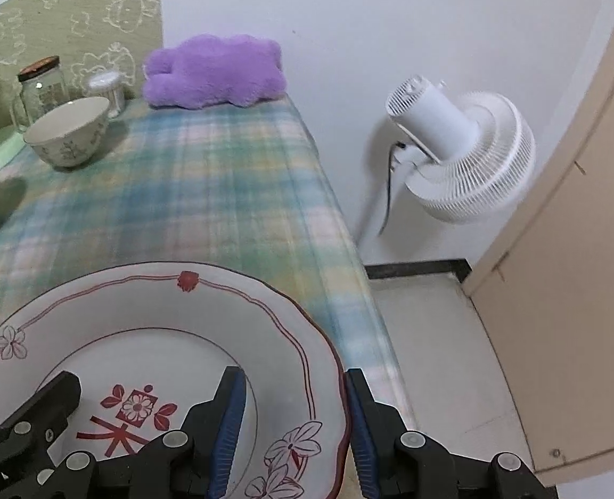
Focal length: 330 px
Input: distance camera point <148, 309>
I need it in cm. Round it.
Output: 15
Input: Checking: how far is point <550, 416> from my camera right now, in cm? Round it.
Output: 78
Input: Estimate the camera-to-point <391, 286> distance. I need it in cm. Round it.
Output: 122
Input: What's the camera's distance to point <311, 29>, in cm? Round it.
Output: 50
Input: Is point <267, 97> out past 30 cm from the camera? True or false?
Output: True
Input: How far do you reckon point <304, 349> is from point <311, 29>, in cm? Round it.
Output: 58
